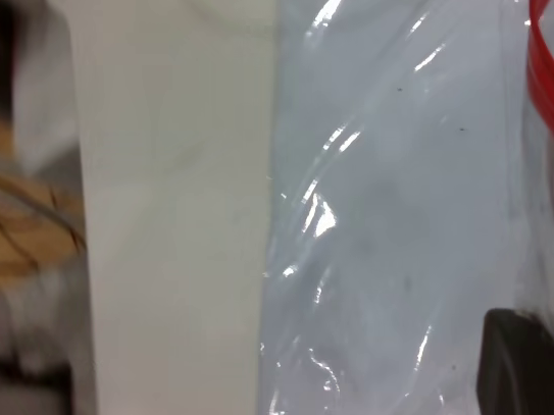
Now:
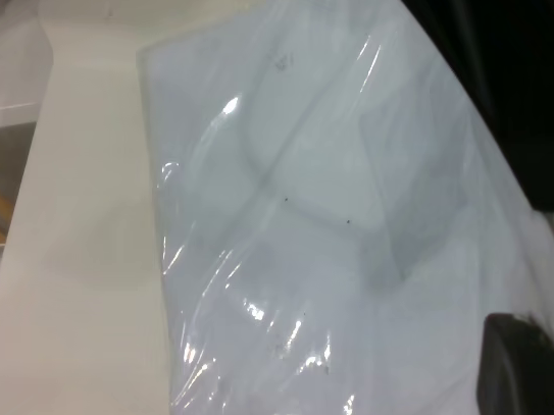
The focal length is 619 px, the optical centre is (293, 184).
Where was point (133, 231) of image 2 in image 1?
[180, 112]
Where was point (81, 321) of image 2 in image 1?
[163, 199]
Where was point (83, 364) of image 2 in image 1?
[175, 231]
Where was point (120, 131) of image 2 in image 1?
[143, 36]
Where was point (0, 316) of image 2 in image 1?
[100, 223]
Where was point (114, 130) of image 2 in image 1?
[138, 37]
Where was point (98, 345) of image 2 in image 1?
[182, 211]
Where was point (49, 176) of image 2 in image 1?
[100, 100]
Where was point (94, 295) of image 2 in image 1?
[166, 175]
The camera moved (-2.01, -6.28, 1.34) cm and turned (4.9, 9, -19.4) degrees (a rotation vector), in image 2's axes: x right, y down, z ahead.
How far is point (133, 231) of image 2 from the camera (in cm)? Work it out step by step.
In image 1: (180, 112)
Lens distortion: small
With the camera's turn undone = (180, 112) rotated by (-4.9, -9, 19.4) degrees = (102, 112)
Parallax in y = 112 - 231 = -119 px
Pixels from centre = 112 - 184 = -72 px
Depth = (focal length * move down - pixels from centre * move ahead) / parallax = (619 * (-6.28) - (-72) * 1.34) / (-119) = (-3887.32 - (-96.48)) / (-119) = -3790.84 / (-119) = 31.9 cm
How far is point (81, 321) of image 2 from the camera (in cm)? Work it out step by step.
In image 1: (163, 199)
Lens distortion: small
With the camera's turn undone = (163, 199) rotated by (-4.9, -9, 19.4) degrees = (52, 190)
Parallax in y = 190 - 321 = -131 px
Pixels from centre = 190 - 184 = 6 px
Depth = (focal length * move down - pixels from centre * move ahead) / parallax = (619 * (-6.28) - 6 * 1.34) / (-131) = (-3887.32 - 8.04) / (-131) = -3895.36 / (-131) = 29.7 cm
